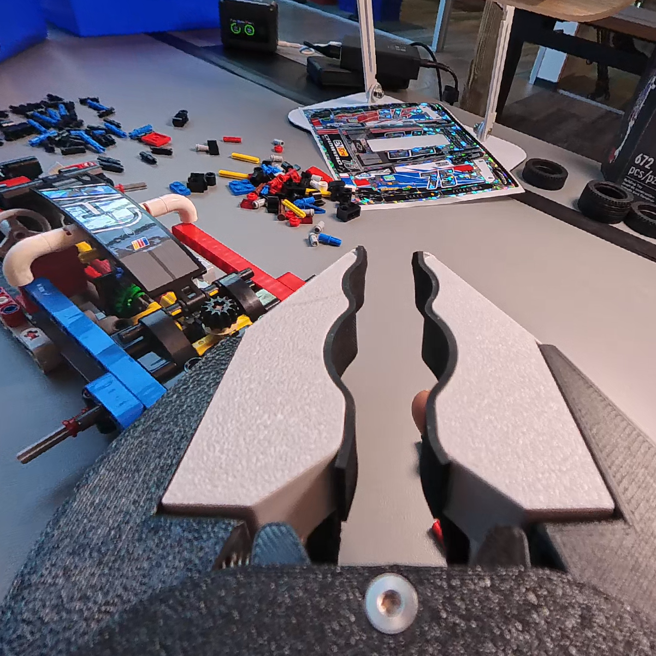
**Question:** What's the distance from my viewpoint to the point at (207,417)? (in m)
**Answer:** 0.082 m

**Question:** Let me know the depth of the point at (118,202). (in m)
**Answer:** 0.197 m

**Question:** Determine whether the point at (398,184) is located at a distance greater than 0.3 m from the camera.
**Answer:** yes

**Question:** Which is nearer in depth, the point at (601,476) or the point at (101,137)?
**Answer:** the point at (601,476)

